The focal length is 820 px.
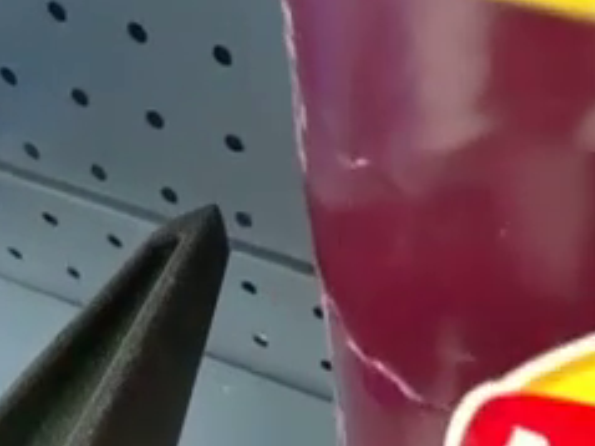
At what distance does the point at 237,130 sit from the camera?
0.829ft

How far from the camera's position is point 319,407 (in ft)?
1.004

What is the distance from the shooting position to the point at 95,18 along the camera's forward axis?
0.854 feet

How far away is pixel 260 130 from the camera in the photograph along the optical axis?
0.810ft

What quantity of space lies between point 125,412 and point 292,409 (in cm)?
21.8

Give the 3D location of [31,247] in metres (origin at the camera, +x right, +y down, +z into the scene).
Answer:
(-0.104, 0.011, 0.361)

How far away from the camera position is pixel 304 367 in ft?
0.980

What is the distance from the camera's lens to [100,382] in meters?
0.095

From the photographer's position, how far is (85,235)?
33.4cm

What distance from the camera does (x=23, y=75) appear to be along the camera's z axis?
29.8cm

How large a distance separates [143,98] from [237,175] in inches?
1.46

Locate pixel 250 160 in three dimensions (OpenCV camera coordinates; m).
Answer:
(-0.013, -0.019, 0.256)

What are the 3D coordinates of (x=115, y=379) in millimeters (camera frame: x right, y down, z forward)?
(-19, 17, 94)

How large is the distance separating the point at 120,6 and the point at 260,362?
134 mm

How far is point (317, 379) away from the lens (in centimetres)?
29.9
